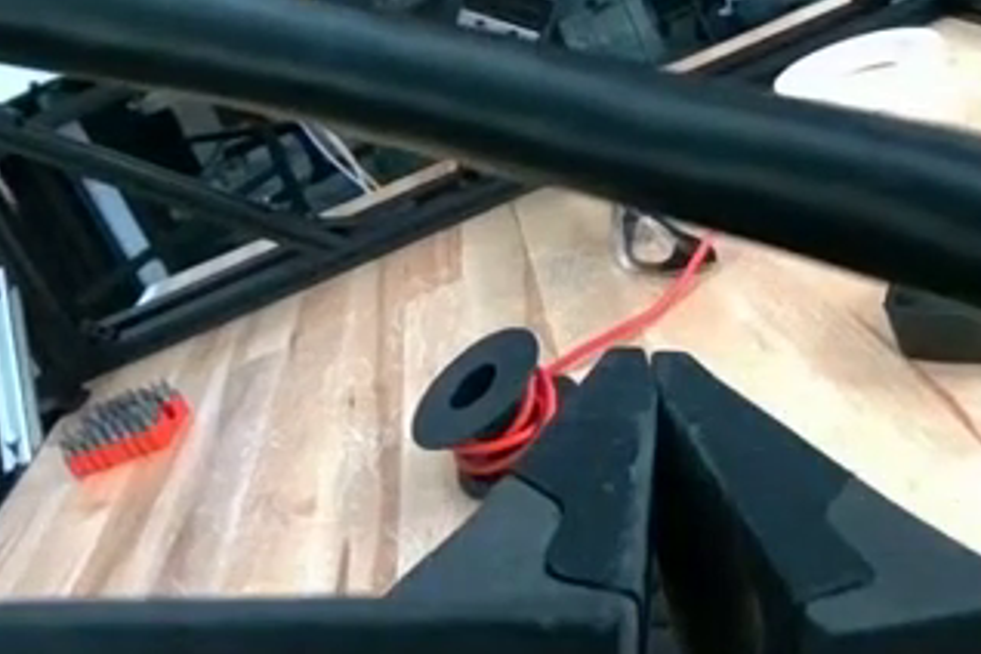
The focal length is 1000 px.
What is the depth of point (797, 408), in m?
0.40
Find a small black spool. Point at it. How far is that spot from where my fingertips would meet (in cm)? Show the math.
Where the fingertips would meet: pixel (655, 387), depth ≈ 10.9 cm
Small black spool: pixel (467, 411), depth ≈ 42.1 cm
Ahead = object depth - fingertip depth = 42.1 - 10.9 = 31.2 cm
Right of the fingertips ≈ -4.9 cm
Down from the fingertips ≈ 6.4 cm
Distance = sqrt(ahead^2 + right^2 + down^2) = sqrt(31.2^2 + (-4.9)^2 + 6.4^2) = 32.2 cm
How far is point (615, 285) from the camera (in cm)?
56.0
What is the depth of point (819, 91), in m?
0.68
